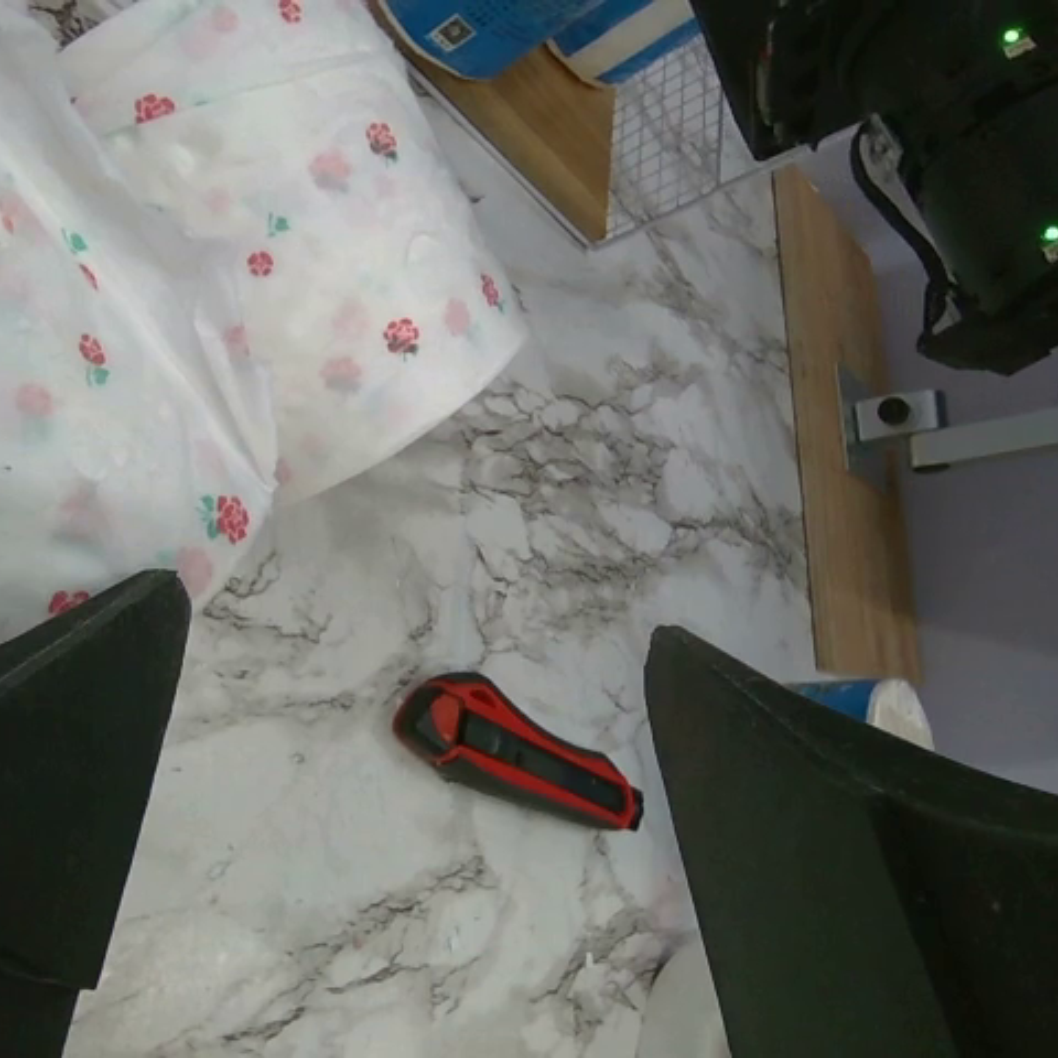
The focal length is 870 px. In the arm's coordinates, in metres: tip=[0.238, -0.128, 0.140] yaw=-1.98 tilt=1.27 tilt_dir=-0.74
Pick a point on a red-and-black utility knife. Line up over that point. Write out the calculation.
Red-and-black utility knife: pixel (455, 721)
Where the gripper would land: (58, 692)
Gap right in the image ≈ 0.144 m
Gap up in the image ≈ -0.003 m
Image right, in the arm's axes = (cos(yaw), sin(yaw)) = (cos(-1.98), sin(-1.98)) = (-0.398, -0.917)
Image up, in the arm's axes = (-sin(yaw), cos(yaw)) = (0.917, -0.398)
Move = gap right · image right + gap up · image up = 0.144 · (-0.398, -0.917) + (-0.003) · (0.917, -0.398) = (-0.060, -0.131) m
Goal = tip + move = (0.238, -0.128) + (-0.060, -0.131) = (0.178, -0.259) m
Length of the move = √((-0.060)² + (-0.131)²) = 0.144 m
Lined up already (within 0.02 m)? 0.144 ≥ 0.02, so no
